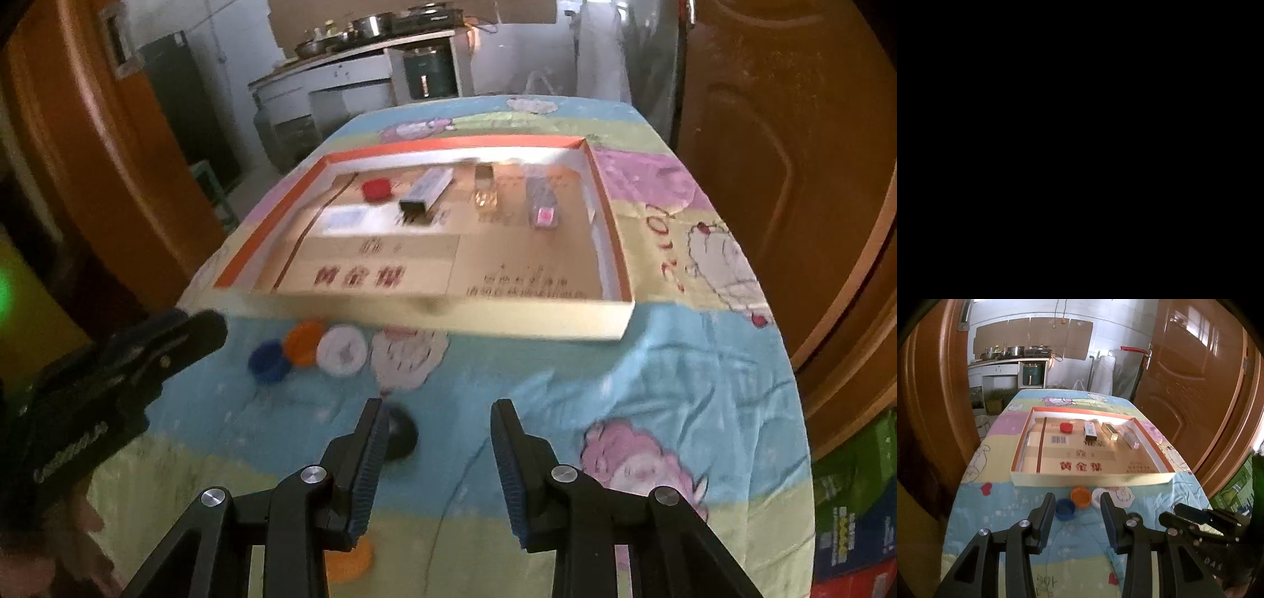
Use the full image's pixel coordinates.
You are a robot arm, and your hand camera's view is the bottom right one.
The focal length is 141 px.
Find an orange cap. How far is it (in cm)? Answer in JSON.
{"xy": [1080, 497], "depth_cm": 19.6}
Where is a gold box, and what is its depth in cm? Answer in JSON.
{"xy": [1109, 432], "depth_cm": 32.6}
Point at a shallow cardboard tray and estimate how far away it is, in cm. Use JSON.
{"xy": [1091, 480], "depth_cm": 20.6}
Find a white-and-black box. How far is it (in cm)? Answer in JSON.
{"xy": [1090, 430], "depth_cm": 31.4}
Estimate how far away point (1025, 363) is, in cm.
131.4
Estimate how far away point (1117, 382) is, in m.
1.525
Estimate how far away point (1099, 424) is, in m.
0.377
